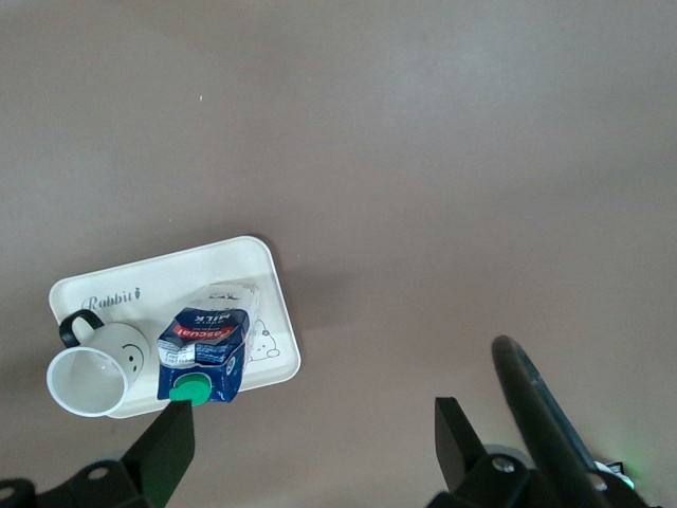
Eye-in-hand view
Question: What's the z-distance of the tray near (270, 275) from the camera?
Answer: 55.6 centimetres.

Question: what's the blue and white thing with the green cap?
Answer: It's a milk carton.

Question: distance camera the surface at (302, 339)
Answer: 58.9 centimetres.

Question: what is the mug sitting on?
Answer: The mug is on the white tray, next to the carton.

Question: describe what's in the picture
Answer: A white tray holding a white mug with a black handle and a blue and white milk carton sits on a plain grey-brown surface, with black gripper parts along the bottom edge.

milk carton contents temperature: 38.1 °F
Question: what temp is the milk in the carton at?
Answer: The milk is at 38.1 °F.

Question: I'm trying to tell which is farther from the camera, the surface at (640, 111) or the surface at (332, 479).
Answer: The surface at (332, 479).

